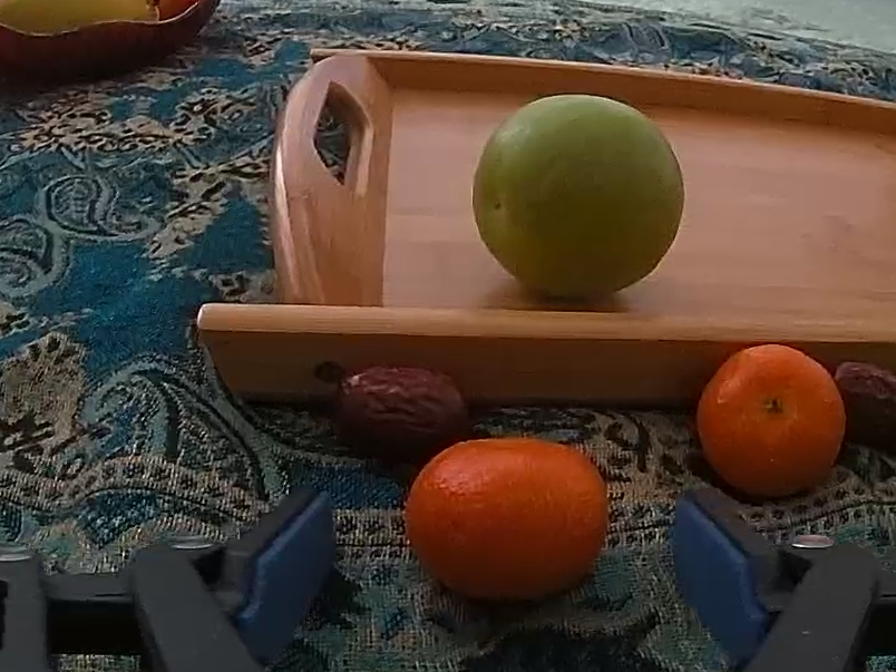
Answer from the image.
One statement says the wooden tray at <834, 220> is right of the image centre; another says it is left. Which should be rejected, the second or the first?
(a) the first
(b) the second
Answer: b
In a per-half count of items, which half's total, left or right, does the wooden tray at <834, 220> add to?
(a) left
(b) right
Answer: b
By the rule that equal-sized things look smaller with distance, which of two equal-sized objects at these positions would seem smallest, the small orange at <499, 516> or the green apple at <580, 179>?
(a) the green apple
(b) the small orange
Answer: a
